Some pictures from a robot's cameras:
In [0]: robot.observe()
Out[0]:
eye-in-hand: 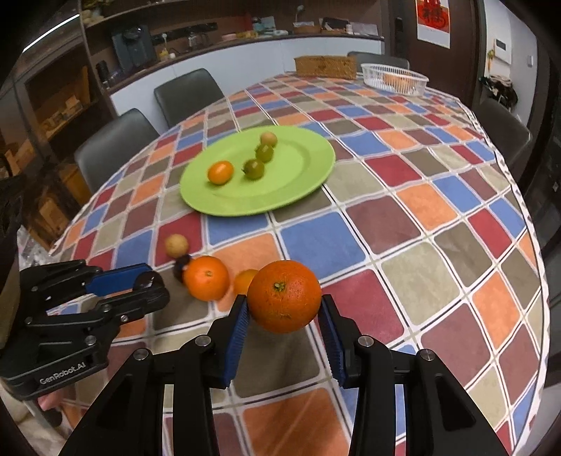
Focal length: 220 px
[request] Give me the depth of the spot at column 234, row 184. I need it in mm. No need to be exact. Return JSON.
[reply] {"result_mm": 277}
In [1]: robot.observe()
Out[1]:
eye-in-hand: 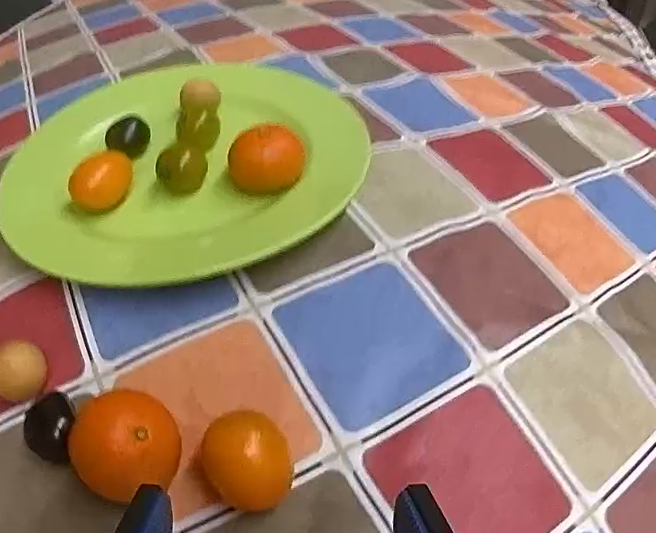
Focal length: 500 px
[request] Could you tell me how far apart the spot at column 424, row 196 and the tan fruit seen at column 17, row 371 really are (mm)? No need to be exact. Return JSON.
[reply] {"result_mm": 228}
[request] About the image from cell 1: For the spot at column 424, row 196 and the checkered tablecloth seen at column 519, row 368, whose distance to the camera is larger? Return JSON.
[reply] {"result": "spot at column 424, row 196"}
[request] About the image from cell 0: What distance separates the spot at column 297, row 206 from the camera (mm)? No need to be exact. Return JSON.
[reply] {"result_mm": 242}
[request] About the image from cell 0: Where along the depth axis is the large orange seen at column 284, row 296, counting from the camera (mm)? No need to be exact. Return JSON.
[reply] {"result_mm": 100}
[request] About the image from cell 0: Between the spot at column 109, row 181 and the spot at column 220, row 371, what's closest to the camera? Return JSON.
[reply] {"result": "spot at column 220, row 371"}
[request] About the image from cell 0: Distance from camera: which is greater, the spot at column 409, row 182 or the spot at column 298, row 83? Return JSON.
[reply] {"result": "spot at column 298, row 83"}
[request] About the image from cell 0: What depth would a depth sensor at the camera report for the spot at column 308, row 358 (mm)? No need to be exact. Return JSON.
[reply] {"result_mm": 146}
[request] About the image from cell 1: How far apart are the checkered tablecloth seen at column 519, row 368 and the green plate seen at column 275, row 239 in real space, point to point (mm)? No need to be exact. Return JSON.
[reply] {"result_mm": 123}
